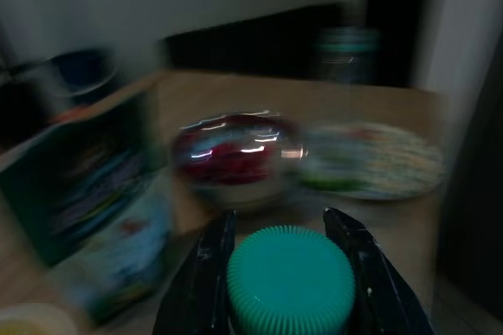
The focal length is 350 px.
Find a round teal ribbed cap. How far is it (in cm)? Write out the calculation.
Position in the image: (290, 277)
Edge pixels: (228, 296), (353, 296)
Apparent size = 353 - 228 = 125 px
Actual size ≈ 2.6 cm
Depth = focal length × actual size / apparent size = 350 × 2.6 / 125 = 7.3 cm
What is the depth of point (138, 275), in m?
0.311
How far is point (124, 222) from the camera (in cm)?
28.6
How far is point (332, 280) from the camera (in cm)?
7.3
